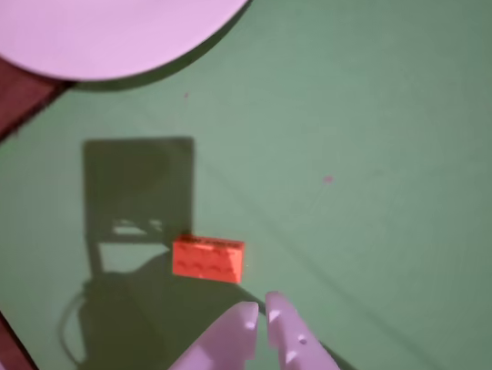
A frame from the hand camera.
[INFO] the lego block tip-to-tip length: 3.6 cm.
[INFO] the lego block grip opening: 2.0 cm.
[INFO] spatial distance the lego block located at (208,257) to the plate located at (95,7): 13.4 cm.
